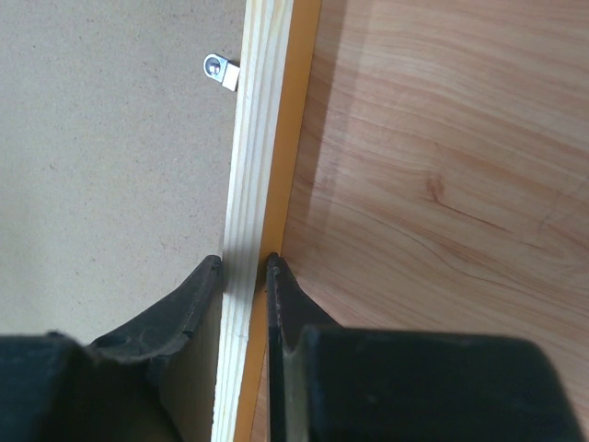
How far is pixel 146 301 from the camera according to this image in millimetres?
193

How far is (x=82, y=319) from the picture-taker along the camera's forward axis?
227 mm

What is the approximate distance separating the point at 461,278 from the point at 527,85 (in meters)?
0.057

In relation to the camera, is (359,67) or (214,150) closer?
(359,67)

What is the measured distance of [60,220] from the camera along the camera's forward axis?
0.205 meters

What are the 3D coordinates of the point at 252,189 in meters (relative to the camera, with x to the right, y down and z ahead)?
(-0.014, -0.010, 0.125)

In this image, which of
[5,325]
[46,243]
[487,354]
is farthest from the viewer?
[5,325]

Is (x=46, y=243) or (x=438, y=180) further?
(x=46, y=243)

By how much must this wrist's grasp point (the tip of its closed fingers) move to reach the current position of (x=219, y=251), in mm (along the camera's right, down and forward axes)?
(-10, -4, 14)

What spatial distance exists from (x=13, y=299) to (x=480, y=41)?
1.011ft

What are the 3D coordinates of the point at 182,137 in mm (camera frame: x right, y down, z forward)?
(-44, -33, 151)

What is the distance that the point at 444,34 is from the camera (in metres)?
0.107

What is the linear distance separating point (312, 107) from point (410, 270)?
0.202 ft

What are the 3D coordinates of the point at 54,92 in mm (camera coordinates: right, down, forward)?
(-113, -60, 174)

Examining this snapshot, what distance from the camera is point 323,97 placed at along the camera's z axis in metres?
0.125

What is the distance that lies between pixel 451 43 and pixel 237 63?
0.214 ft

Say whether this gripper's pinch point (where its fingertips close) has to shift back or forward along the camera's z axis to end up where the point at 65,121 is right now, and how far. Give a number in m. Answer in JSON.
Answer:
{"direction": "forward", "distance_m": 0.029}

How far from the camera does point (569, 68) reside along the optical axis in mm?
99

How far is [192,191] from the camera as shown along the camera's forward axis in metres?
0.157

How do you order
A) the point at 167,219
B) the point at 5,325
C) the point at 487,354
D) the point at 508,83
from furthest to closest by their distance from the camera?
1. the point at 5,325
2. the point at 167,219
3. the point at 508,83
4. the point at 487,354

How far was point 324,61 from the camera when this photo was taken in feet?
0.398

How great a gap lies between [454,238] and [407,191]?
0.065ft

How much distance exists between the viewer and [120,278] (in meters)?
0.198

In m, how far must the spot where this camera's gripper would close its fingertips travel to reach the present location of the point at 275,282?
0.038

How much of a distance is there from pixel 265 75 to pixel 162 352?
0.084 m

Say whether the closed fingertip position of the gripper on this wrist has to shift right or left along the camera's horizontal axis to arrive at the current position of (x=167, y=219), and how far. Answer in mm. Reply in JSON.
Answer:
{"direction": "left", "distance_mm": 35}

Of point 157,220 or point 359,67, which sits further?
point 157,220
